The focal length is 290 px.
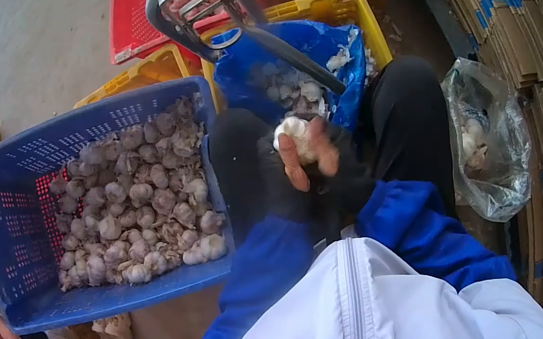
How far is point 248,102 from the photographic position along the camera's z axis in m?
0.57

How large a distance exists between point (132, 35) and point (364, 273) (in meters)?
0.87

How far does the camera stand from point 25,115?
4.039 ft

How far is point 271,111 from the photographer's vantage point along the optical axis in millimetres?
569

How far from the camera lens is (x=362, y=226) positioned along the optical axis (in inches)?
13.30

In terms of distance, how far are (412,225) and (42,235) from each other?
88.5cm

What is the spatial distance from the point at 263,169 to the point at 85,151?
0.52 meters

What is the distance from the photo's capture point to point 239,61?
53.1 centimetres

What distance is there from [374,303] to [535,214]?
0.67 meters

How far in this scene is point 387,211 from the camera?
1.044 feet

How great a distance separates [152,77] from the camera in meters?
0.72

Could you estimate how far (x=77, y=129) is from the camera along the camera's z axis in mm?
530

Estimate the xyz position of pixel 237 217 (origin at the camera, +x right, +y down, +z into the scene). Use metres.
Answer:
(-0.056, 0.078, 0.465)

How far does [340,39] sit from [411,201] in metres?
0.33

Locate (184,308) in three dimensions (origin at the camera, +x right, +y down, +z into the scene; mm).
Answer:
(-348, 545, 1012)

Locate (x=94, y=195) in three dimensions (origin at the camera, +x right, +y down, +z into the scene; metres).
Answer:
(-0.456, 0.055, 0.644)

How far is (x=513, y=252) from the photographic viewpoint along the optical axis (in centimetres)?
62.1
